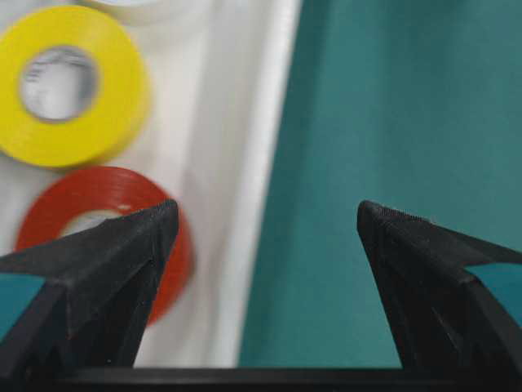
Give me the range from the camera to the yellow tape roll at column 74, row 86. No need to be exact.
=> That's 23 cm.
